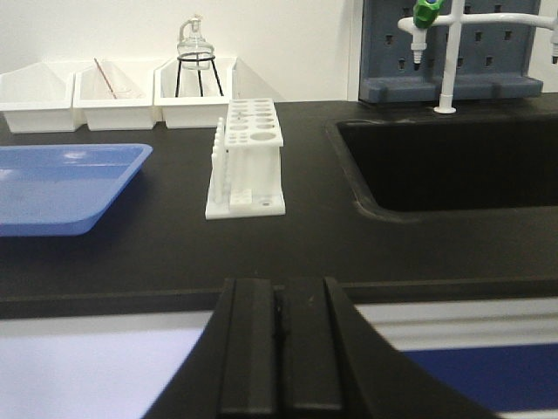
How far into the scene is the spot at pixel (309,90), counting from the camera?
1.087 m
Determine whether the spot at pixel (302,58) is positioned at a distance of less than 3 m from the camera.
Yes
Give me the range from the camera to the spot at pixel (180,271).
0.437 m
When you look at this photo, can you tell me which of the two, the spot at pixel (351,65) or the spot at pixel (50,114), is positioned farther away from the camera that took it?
The spot at pixel (351,65)
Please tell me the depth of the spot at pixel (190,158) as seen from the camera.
0.736 m
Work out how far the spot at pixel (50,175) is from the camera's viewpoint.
0.678 m
